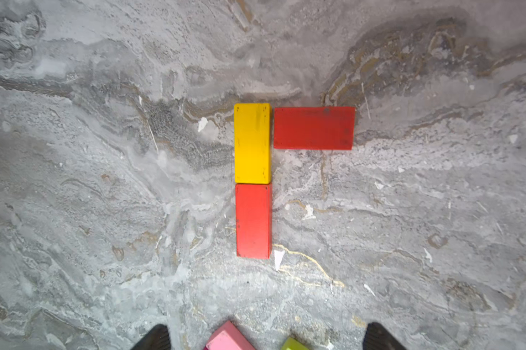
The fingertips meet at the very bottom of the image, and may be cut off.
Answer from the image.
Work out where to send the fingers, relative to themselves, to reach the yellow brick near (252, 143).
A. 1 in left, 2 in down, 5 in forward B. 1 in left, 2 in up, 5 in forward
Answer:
B
